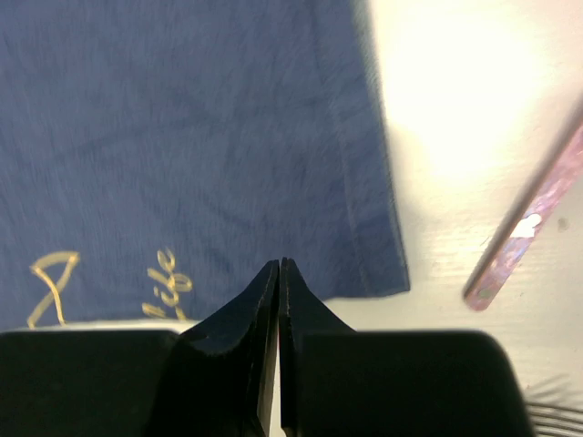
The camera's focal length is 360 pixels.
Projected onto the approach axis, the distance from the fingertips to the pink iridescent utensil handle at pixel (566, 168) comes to 5.1 centimeters.
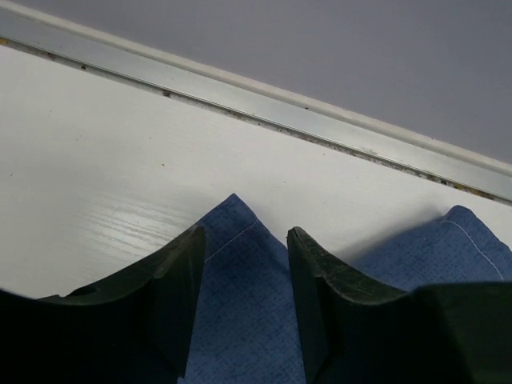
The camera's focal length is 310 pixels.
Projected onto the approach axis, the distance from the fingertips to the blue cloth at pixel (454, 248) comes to 2.1 centimeters.
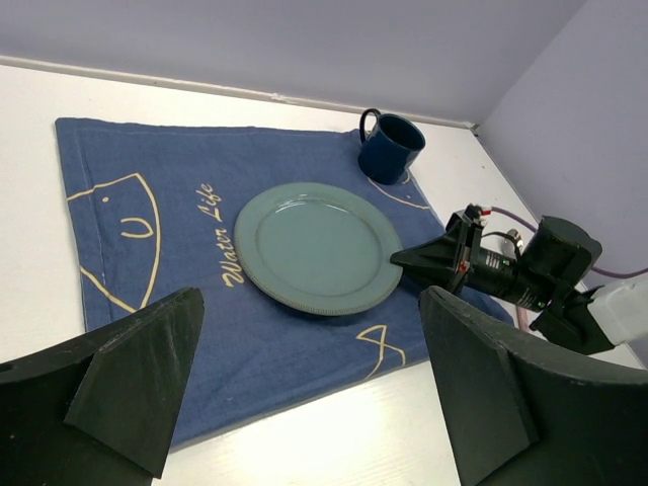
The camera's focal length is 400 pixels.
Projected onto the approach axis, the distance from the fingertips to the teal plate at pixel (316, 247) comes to 25.1 centimeters.
